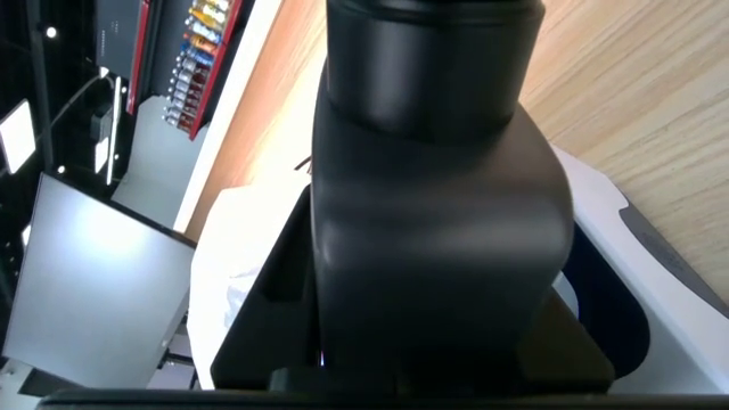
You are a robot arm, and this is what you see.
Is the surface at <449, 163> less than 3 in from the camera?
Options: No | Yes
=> Yes
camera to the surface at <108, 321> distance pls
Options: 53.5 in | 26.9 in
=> 26.9 in
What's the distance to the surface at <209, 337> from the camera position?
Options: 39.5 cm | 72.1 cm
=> 39.5 cm
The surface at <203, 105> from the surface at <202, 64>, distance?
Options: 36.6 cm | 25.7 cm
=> 25.7 cm
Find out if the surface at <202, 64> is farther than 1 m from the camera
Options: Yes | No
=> Yes
